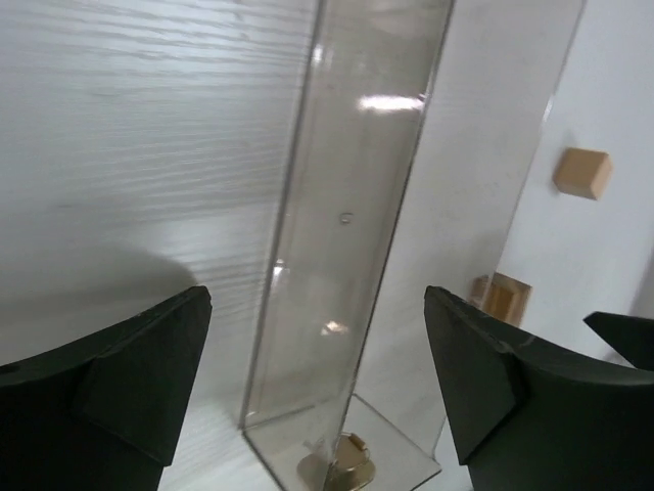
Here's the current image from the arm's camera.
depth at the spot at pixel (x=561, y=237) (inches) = 15
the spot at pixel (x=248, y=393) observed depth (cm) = 19
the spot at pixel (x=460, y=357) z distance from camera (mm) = 108
